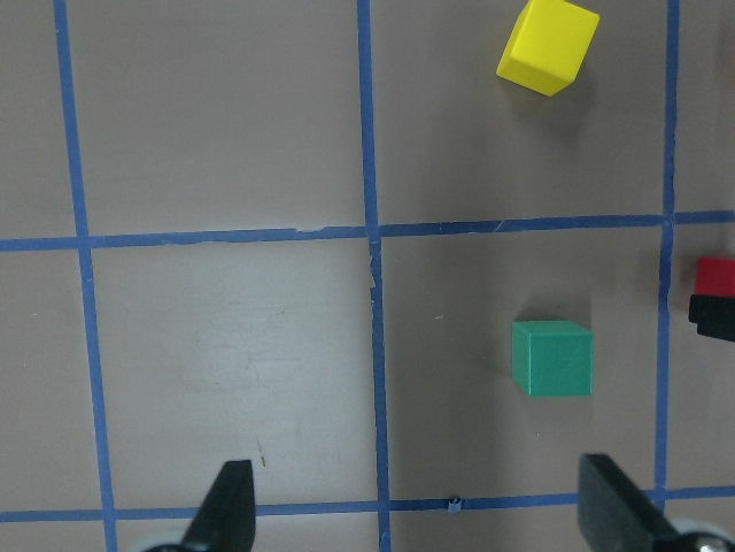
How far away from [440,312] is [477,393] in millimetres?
78

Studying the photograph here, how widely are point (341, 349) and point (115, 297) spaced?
7.66 inches

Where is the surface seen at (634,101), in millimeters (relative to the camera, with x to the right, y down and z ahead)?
(210, -139, 426)

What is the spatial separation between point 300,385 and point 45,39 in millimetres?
347

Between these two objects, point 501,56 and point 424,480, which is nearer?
point 501,56

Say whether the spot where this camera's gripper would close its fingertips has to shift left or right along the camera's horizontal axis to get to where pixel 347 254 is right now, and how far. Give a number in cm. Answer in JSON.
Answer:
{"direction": "left", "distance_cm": 3.3}

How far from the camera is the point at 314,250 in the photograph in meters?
0.440

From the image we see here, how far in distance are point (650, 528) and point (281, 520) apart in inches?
16.43

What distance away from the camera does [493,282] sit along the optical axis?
443 mm

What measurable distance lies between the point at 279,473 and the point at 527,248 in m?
0.287

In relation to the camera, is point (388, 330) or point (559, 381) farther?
point (388, 330)

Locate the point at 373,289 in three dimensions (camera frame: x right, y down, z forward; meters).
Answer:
(0.001, 0.012, 0.444)

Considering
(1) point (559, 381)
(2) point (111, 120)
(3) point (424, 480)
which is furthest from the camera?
(3) point (424, 480)

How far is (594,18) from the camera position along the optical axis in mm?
368

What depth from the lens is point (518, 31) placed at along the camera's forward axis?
37.8 cm

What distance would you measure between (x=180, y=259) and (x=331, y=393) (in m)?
0.169

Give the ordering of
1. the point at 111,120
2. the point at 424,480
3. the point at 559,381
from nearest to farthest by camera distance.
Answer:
the point at 559,381
the point at 111,120
the point at 424,480

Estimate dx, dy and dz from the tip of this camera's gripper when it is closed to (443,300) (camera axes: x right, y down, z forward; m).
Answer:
(0.048, -0.037, 0.285)

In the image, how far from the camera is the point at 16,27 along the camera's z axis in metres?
0.420

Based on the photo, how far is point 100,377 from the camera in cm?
45.4

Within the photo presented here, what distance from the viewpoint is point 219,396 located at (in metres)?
0.455

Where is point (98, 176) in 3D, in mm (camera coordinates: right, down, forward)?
(-224, -80, 434)

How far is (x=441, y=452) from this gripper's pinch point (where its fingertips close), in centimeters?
31.8

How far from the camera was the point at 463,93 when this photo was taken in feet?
1.396

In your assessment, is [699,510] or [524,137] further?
[699,510]

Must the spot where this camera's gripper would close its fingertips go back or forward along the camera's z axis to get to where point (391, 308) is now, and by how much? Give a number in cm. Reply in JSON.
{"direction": "forward", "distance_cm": 28.5}

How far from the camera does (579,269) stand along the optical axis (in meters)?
0.442
